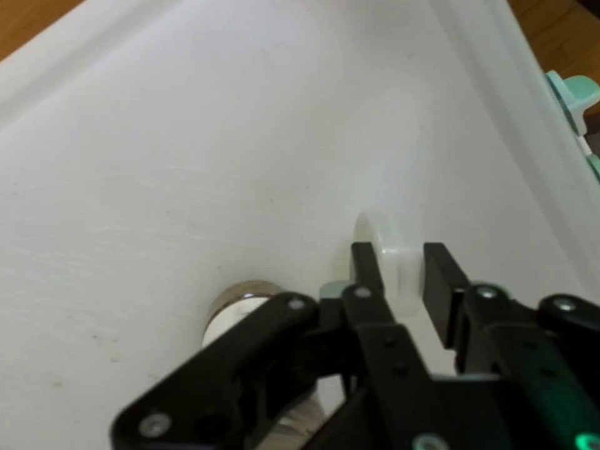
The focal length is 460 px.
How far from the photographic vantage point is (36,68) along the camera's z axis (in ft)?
0.626

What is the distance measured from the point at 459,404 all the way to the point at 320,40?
0.158 meters

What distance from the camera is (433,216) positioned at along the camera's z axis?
0.709 feet

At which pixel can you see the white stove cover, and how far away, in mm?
(160, 200), 204 mm

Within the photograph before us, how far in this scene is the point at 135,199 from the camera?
20.3 centimetres

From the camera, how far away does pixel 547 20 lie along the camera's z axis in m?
1.151

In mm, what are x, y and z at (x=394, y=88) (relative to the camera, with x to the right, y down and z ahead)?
(42, -60, 202)

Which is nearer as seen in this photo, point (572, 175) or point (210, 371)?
point (210, 371)

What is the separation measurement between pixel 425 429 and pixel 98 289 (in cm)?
17.7

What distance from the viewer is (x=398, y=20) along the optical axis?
0.196 meters

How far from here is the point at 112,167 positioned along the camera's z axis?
0.200 m

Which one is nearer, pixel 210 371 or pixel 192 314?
pixel 210 371

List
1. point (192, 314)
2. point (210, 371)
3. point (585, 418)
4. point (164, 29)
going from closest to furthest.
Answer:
point (585, 418)
point (210, 371)
point (164, 29)
point (192, 314)

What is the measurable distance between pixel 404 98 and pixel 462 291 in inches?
4.12

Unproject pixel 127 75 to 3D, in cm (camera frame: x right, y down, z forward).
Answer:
(-7.2, -6.2, 19.3)

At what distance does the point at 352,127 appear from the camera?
0.204 meters

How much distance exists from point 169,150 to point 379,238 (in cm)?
9.8

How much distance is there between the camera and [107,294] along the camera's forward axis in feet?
0.692
